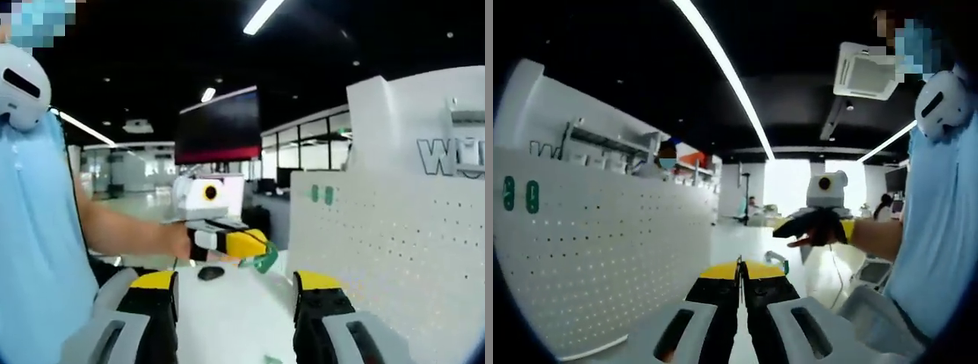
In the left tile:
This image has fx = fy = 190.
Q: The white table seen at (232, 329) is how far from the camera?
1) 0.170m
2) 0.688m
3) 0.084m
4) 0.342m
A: 4
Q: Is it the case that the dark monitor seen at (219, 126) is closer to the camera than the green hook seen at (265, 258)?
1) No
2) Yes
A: 1
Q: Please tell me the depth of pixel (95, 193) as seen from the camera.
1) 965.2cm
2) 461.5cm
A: 2
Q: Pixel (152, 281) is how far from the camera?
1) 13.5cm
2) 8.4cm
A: 2
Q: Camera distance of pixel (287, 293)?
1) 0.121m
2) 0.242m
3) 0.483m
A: 3
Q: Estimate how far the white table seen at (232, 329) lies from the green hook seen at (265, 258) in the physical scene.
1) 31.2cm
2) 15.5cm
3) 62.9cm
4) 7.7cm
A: 1
